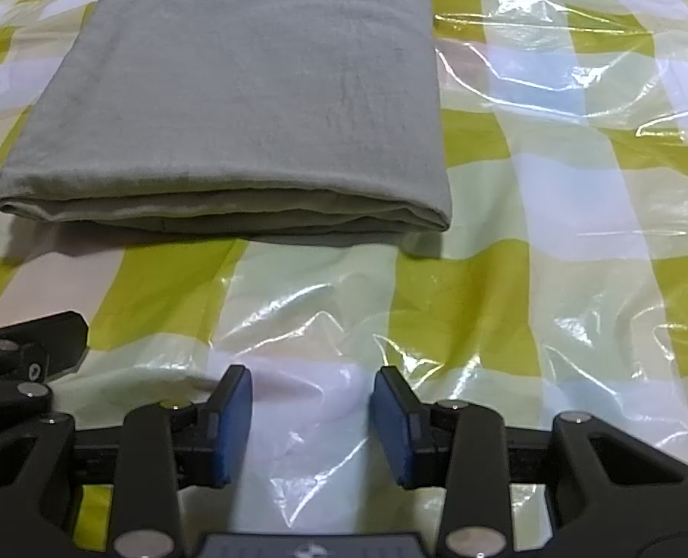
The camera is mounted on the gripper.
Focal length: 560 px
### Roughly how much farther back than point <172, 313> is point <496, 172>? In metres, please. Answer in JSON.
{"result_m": 0.057}

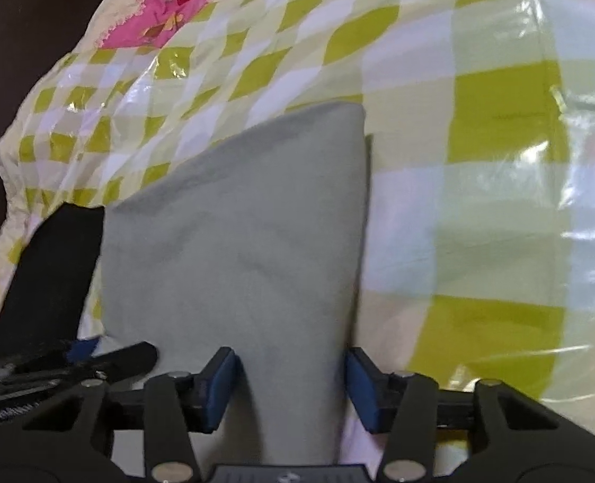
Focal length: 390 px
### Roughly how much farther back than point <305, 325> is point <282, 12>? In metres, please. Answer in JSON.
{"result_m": 0.258}

